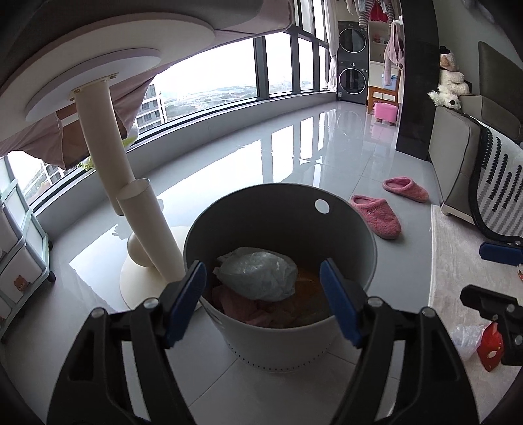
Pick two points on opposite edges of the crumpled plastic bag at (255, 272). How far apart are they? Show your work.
Actual size: about 7.1 cm
Opposite edges: (250, 300), (260, 248)
Apparent size = sqrt((260 - 250)^2 + (300 - 248)^2) = 53 px
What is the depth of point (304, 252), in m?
0.377
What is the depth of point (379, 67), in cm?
230.1
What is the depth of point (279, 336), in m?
0.145
